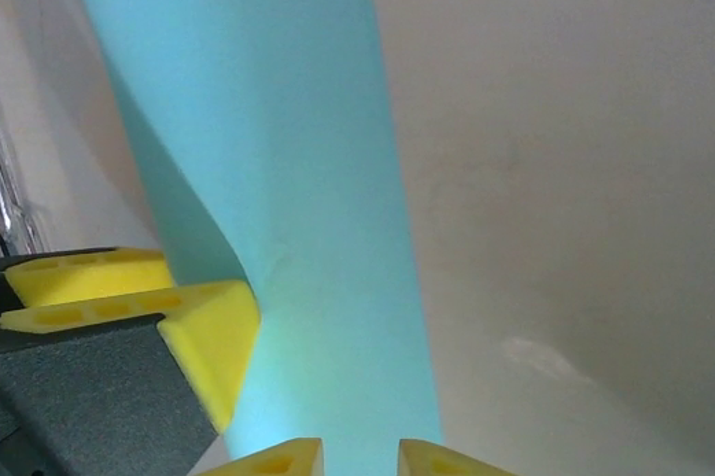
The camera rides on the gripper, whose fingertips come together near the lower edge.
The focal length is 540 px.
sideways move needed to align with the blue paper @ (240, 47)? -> Roughly 3.0 centimeters left.
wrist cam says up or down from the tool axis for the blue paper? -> Move the hand up.
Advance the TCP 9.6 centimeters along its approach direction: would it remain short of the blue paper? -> No.
